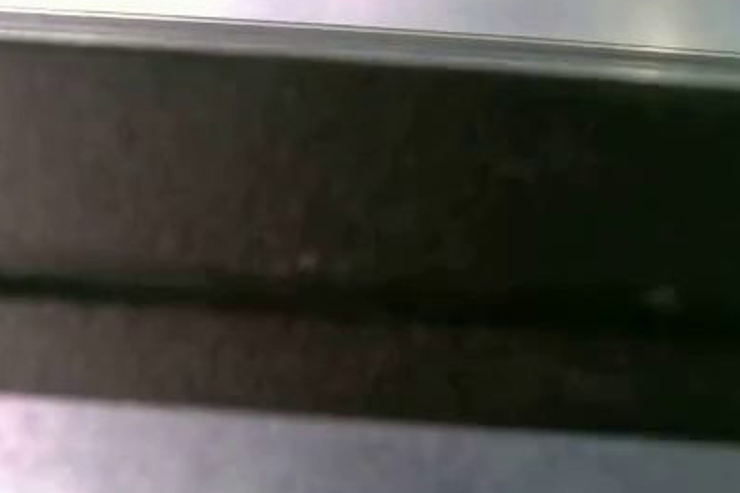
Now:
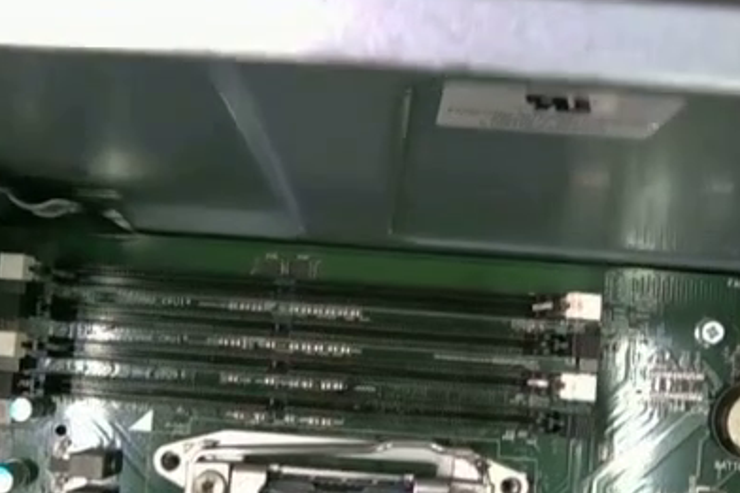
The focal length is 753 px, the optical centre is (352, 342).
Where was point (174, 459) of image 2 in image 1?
out of view
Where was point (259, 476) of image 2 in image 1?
out of view
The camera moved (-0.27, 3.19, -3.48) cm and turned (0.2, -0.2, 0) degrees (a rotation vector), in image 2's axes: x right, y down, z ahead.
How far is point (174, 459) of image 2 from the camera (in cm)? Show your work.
In image 1: out of view, so can't triangulate
Depth ~ 20.8 cm
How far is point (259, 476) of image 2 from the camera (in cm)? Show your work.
In image 1: out of view, so can't triangulate
Depth ~ 20.0 cm
